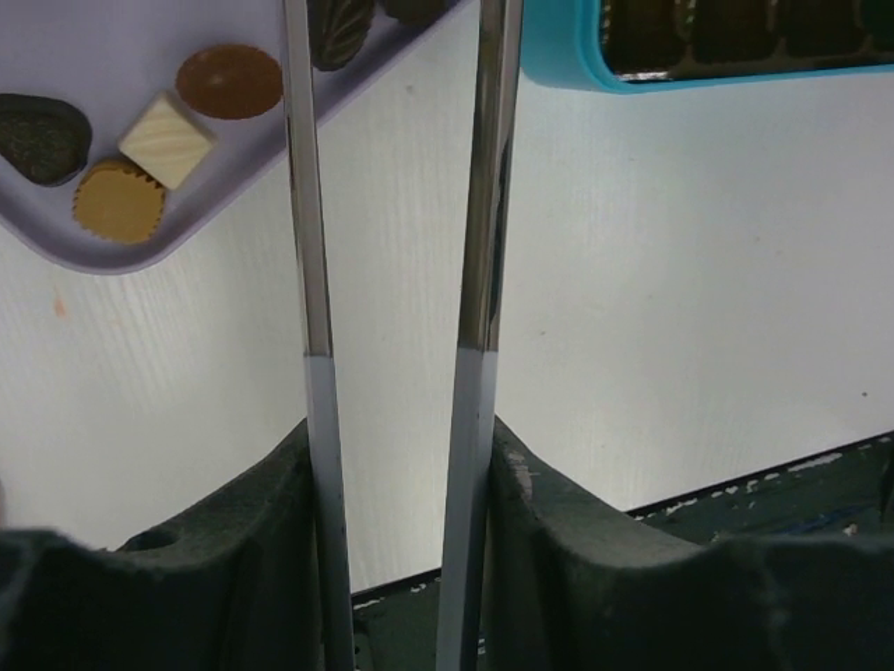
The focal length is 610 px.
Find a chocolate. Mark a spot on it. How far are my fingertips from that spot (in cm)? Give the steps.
Where the fingertips would meet: pixel (402, 413), depth ≈ 14.9 cm
Chocolate: pixel (37, 129), depth ≈ 19.7 cm
Ahead = object depth - fingertip depth = 19.7 - 14.9 = 4.8 cm
Right of the fingertips ≈ -12.1 cm
Down from the fingertips ≈ -8.7 cm
Total distance = √(ahead² + right² + down²) = √(4.8² + (-12.1)² + (-8.7)²) = 15.7 cm
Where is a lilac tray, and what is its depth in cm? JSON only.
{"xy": [90, 52], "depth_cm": 20.7}
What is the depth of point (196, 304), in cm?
25.5
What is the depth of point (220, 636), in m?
0.056
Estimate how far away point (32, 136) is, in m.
0.198
